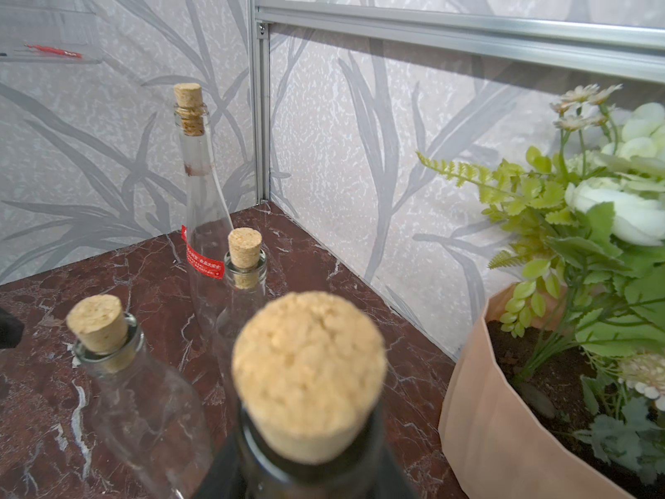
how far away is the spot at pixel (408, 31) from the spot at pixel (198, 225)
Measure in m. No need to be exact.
0.33 m.

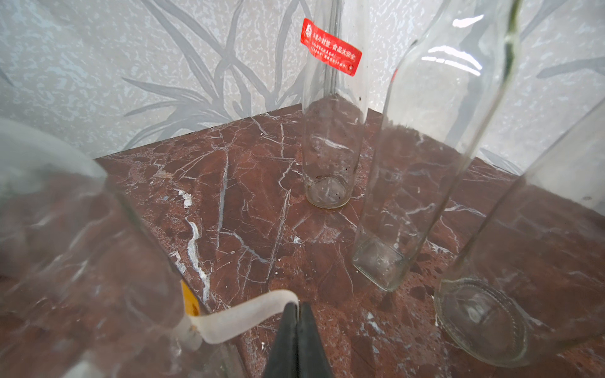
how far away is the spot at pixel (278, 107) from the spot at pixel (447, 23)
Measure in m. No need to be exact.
0.57 m.

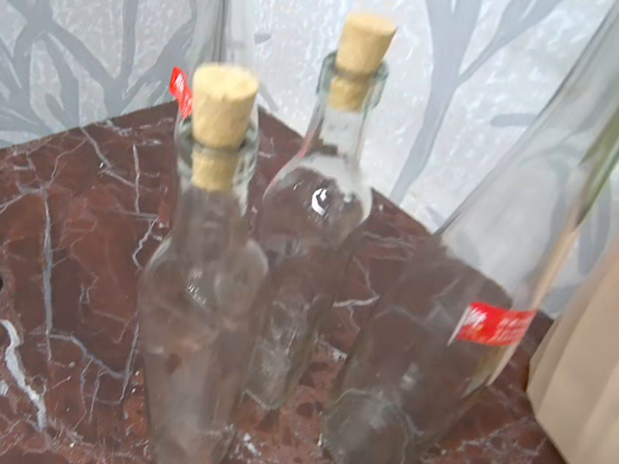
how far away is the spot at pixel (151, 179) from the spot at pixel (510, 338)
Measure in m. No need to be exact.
0.44 m.

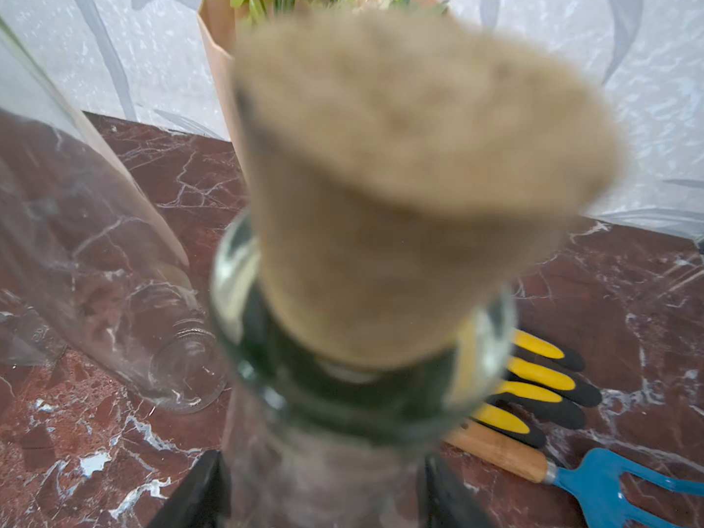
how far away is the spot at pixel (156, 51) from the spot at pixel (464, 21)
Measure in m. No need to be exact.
0.36 m.

